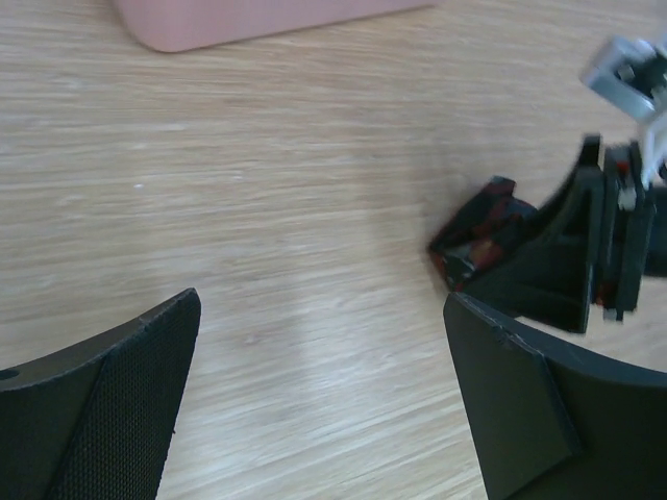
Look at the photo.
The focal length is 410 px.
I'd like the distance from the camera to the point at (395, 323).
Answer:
12.0in
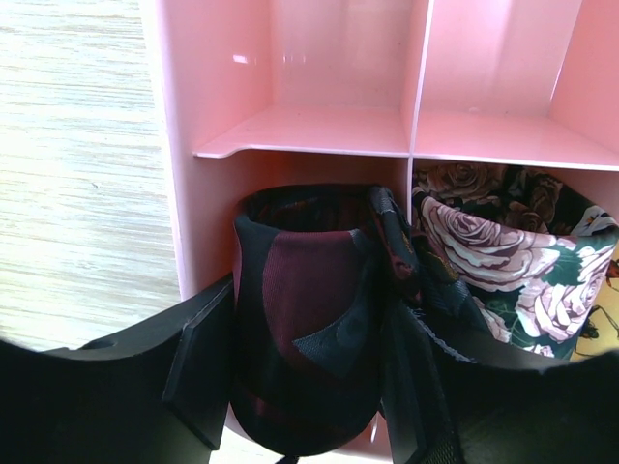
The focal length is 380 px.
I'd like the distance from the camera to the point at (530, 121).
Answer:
5.8in
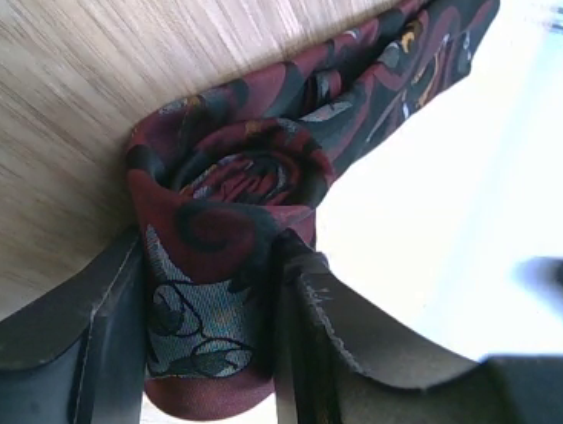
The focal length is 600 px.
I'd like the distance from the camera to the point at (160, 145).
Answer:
5.5in
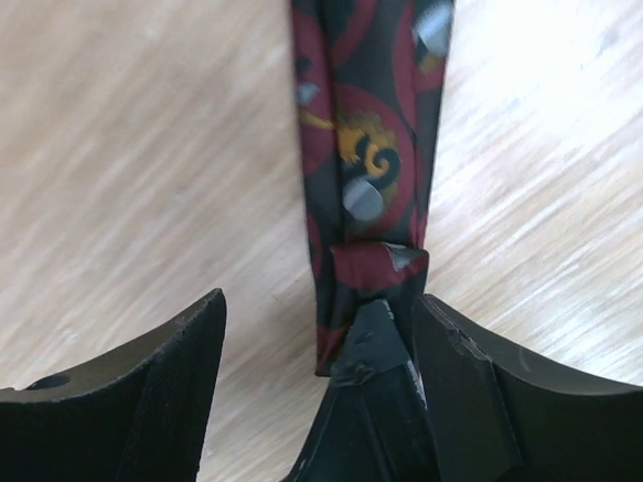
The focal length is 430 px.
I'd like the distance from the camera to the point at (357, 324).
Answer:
7.2in
